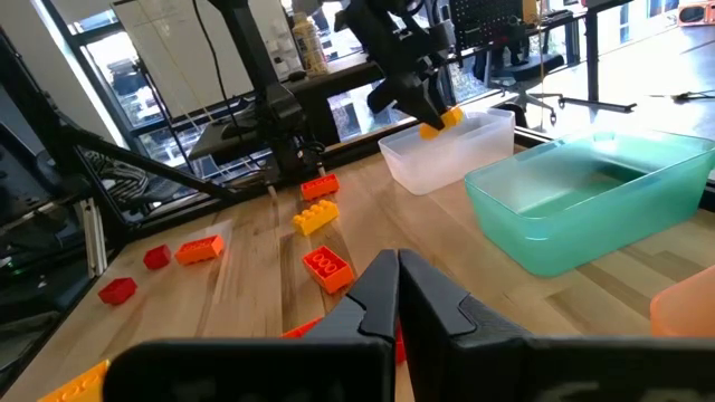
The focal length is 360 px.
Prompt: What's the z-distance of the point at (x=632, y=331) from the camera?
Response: About 249 millimeters.

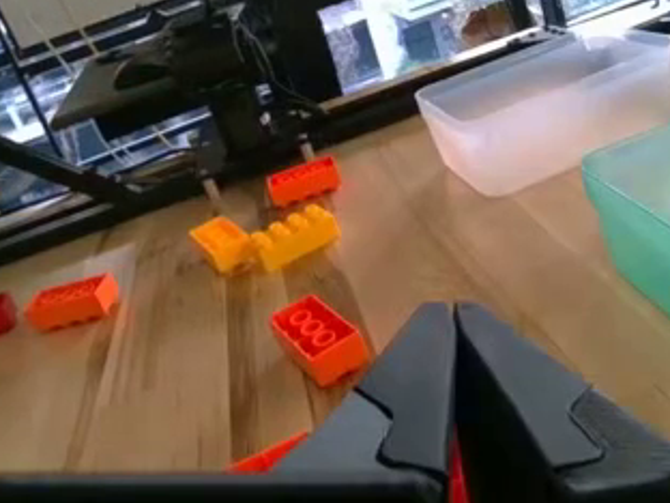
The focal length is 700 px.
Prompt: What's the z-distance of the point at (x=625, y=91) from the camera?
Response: About 501 millimeters.

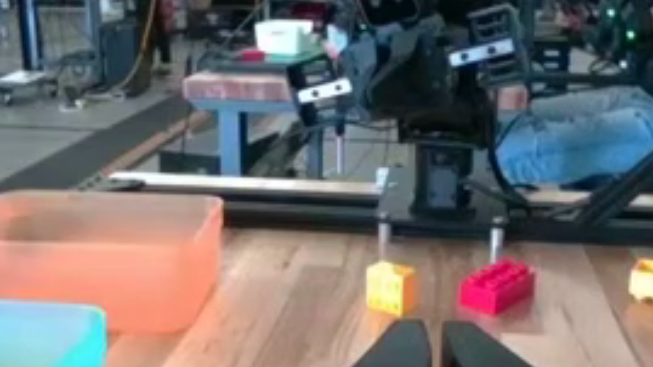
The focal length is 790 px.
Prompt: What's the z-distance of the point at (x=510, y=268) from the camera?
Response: About 625 millimeters.

